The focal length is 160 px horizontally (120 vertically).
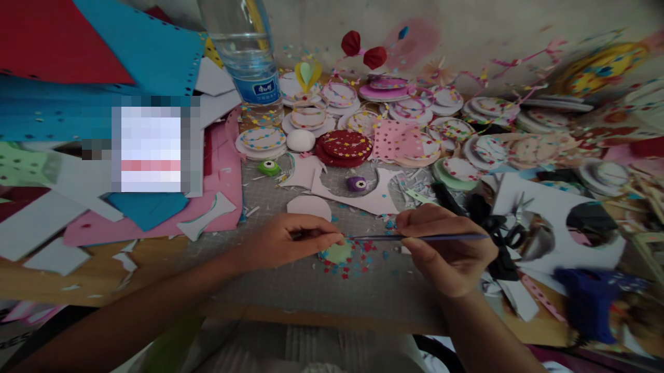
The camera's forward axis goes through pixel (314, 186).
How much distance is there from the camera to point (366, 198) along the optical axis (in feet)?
0.867

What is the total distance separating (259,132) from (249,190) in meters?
0.127

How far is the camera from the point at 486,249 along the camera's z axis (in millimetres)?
130

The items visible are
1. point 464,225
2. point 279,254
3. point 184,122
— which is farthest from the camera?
point 184,122

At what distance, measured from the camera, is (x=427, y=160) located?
0.284 m

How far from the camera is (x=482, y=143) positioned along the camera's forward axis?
0.287 m

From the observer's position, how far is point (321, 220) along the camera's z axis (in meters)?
0.180

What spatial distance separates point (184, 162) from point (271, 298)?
270mm

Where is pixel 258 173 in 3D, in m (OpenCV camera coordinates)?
(-0.092, -0.028, 0.270)

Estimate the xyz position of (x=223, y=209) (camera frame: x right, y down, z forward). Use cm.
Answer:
(-13.3, 4.5, 24.1)

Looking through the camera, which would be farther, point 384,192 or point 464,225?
point 384,192

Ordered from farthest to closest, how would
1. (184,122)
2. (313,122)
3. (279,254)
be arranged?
(313,122), (184,122), (279,254)

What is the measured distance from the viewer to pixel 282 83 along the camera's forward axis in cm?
29.6

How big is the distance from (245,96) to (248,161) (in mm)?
122

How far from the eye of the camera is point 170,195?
9.24 inches

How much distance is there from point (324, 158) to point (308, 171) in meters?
0.039

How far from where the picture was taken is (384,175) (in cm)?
28.0

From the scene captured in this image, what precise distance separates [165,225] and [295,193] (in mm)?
191

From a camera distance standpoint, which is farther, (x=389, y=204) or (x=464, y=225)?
(x=389, y=204)

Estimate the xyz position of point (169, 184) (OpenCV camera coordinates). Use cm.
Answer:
(-20.1, -0.3, 22.9)

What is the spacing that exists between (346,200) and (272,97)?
0.751ft

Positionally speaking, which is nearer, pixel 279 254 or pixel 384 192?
pixel 279 254

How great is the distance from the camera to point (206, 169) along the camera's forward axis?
26.4 centimetres
